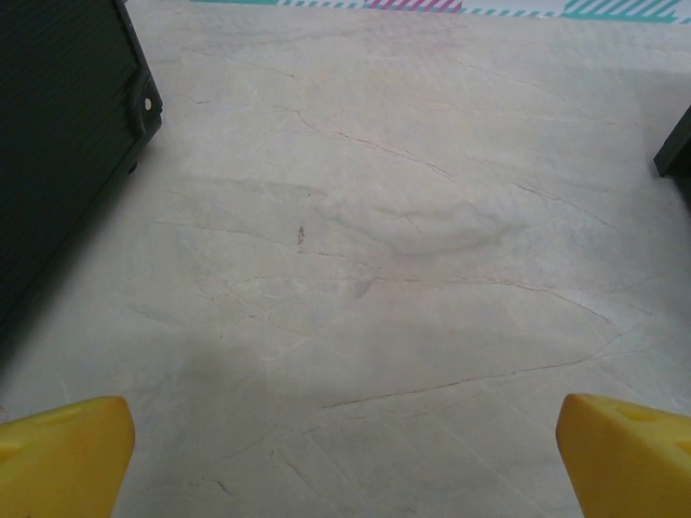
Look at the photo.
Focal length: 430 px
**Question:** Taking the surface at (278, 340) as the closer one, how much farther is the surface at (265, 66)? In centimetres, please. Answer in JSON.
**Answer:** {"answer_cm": 13.4}

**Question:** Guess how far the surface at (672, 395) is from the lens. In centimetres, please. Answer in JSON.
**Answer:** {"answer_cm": 14.8}

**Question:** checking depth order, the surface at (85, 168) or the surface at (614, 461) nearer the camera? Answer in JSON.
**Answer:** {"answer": "surface at (614, 461)"}

